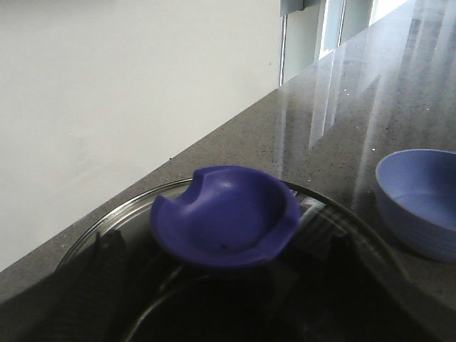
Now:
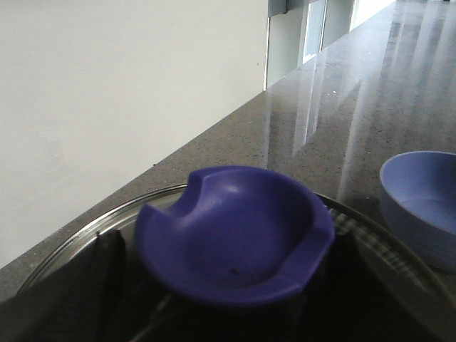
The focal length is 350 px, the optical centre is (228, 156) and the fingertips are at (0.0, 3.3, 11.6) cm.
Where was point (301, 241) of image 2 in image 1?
[274, 225]
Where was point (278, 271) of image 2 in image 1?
[254, 246]
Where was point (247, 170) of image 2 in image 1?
[239, 169]
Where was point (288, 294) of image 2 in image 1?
[259, 261]
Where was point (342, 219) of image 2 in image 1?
[329, 211]
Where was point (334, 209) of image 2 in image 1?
[322, 202]
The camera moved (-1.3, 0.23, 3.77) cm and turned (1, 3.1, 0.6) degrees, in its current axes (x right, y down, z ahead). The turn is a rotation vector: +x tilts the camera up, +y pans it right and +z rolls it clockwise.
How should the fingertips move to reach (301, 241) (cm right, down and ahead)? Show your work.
Match in image 1: (274, 225)
Lens distortion: small
Without the rotation = (274, 225) rotated by (-1, -3.1, -0.6) degrees = (256, 231)
Shift in x = 256 - 301 = -45 px
Pixels from centre = 256 - 228 = 28 px
Depth = (focal length · move right - pixels from centre · move ahead) / shift = (350 · (-1.3) - 28 · 3.77) / (-45) = (-455 - 105.56) / (-45) = -560.56 / (-45) = 12.5 cm
Right of the camera = (x - centre x) · depth / focal length = (301 - 228) · 12.5 / 350 = 2.6 cm
Down from the camera = (y - centre y) · depth / focal length = (241 - 156) · 12.5 / 350 = 3.0 cm
From the fingertips = (right, down, depth) - fingertips = (2.6, 3.0, 12.5) - (0.0, 3.3, 11.6) = (2.6, -0.3, 0.9) cm
If I closed now, would that point be between the fingertips? maybe
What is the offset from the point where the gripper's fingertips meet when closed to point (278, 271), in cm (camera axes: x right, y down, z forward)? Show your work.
Match in image 1: (254, 246)
Lens distortion: small
Without the rotation = (254, 246) rotated by (-1, -3.1, -0.6) degrees = (236, 252)
Shift in x = 236 - 278 = -42 px
Pixels from centre = 236 - 228 = 8 px
Depth = (focal length · move right - pixels from centre · move ahead) / shift = (350 · (-1.3) - 8 · 3.77) / (-42) = (-455 - 30.16) / (-42) = -485.16 / (-42) = 11.6 cm
Right of the camera = (x - centre x) · depth / focal length = (278 - 228) · 11.6 / 350 = 1.7 cm
Down from the camera = (y - centre y) · depth / focal length = (271 - 156) · 11.6 / 350 = 3.8 cm
From the fingertips = (right, down, depth) - fingertips = (1.7, 3.8, 11.6) - (0.0, 3.3, 11.6) = (1.7, 0.5, 0.0) cm
If I closed now, would that point be between the fingertips? yes
